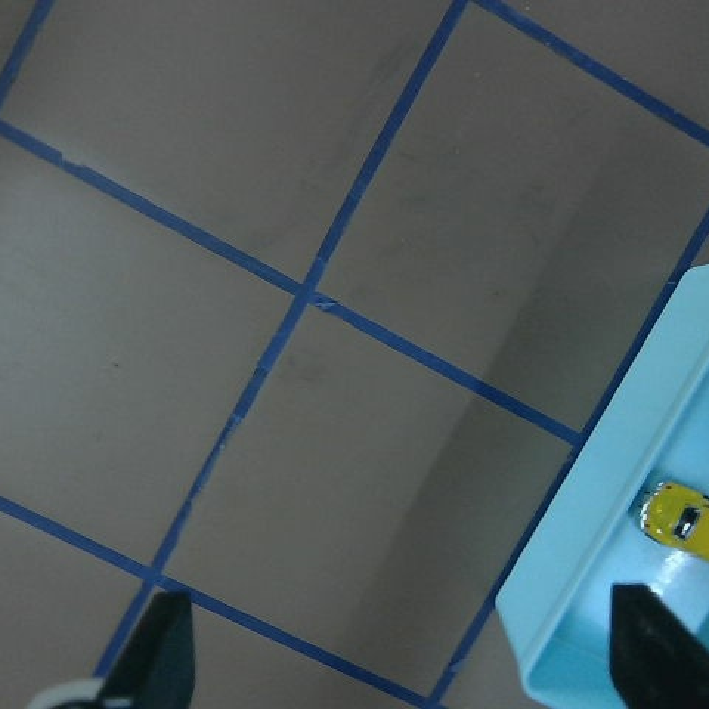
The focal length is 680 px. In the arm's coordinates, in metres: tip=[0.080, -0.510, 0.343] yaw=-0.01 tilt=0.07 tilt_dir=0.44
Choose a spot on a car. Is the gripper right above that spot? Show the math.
Car: at (678, 516)
Where the gripper would land: (335, 404)
Error right in the image: about 0.249 m
Error up in the image: about -0.085 m
Image right, in the arm's axes = (cos(yaw), sin(yaw)) = (cos(-0.01), sin(-0.01)) = (1.000, -0.010)
Image up, in the arm's axes = (-sin(yaw), cos(yaw)) = (0.010, 1.000)
Move = error right * image right + error up * image up = 0.249 * (1.000, -0.010) + (-0.085) * (0.010, 1.000) = (0.248, -0.087) m
Goal = tip + move = (0.080, -0.510) + (0.248, -0.087) = (0.328, -0.597) m
Length of the move = sqrt(0.248^2 + (-0.087)^2) = 0.263 m
Lined up (within 0.02 m)? 0.263 >= 0.02, so no
